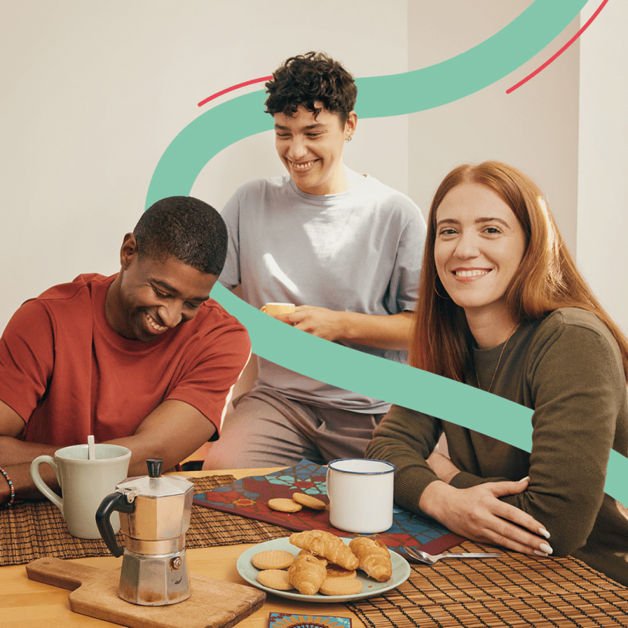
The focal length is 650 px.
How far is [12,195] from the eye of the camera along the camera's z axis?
1812mm

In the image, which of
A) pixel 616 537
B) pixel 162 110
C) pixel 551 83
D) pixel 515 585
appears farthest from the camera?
pixel 162 110

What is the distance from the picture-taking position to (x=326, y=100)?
1.84 metres

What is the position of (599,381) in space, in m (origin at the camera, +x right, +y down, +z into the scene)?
(0.45, 0.11, 1.03)

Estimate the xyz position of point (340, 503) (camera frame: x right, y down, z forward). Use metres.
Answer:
(0.04, 0.26, 0.90)

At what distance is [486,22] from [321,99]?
487mm

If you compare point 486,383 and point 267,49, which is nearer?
point 486,383

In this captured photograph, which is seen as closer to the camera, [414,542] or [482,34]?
[414,542]

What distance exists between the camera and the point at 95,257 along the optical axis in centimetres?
192

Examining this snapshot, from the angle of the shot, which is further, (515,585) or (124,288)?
(124,288)

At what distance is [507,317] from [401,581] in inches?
27.3

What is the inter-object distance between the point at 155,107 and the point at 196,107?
0.12 m

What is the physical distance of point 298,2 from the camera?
6.37ft

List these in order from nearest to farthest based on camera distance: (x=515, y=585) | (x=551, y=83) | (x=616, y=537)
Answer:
(x=515, y=585) < (x=616, y=537) < (x=551, y=83)

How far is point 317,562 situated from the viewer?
0.71 metres

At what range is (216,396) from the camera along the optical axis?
1346 mm

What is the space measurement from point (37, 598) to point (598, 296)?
4.54 feet

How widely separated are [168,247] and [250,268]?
2.35ft

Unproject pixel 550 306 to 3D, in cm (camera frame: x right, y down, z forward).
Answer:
(44, -1, 120)

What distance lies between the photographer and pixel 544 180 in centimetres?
161

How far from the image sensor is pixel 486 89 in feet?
5.62

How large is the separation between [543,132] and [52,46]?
1359mm

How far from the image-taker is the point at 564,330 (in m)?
1.10
